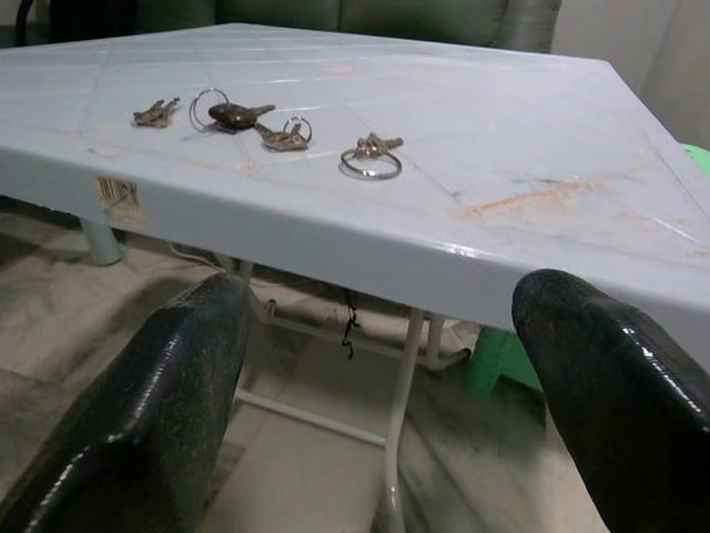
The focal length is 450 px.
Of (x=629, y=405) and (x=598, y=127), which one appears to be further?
(x=598, y=127)

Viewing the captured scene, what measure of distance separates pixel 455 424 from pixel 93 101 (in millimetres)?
898

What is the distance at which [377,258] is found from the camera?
0.230m

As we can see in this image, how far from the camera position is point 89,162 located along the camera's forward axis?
0.916 ft

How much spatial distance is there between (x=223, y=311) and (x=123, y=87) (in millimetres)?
440

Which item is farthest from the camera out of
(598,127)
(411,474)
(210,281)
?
(411,474)

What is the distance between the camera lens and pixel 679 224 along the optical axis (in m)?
0.255

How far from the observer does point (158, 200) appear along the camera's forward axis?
26.5 centimetres

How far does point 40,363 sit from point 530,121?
117.5cm

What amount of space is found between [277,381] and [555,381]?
3.392ft

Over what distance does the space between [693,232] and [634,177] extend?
8.3 cm

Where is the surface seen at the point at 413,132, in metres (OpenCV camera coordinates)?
(0.049, -0.106, 0.371)

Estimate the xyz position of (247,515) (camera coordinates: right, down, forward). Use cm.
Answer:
(-19.2, 46.2, 80.9)

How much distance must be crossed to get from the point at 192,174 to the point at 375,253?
12.7cm

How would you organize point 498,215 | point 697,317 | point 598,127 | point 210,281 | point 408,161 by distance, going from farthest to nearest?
point 598,127 > point 408,161 > point 498,215 > point 697,317 > point 210,281

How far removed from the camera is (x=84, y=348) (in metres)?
1.111

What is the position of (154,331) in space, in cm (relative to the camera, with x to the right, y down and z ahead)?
(-3.1, 1.1, 6.9)

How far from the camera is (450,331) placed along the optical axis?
123.7 centimetres

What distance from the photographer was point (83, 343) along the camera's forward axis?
1.125m

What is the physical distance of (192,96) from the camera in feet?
1.375

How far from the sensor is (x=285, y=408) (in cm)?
94.8

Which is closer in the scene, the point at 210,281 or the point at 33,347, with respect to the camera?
the point at 210,281

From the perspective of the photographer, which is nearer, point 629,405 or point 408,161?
point 629,405
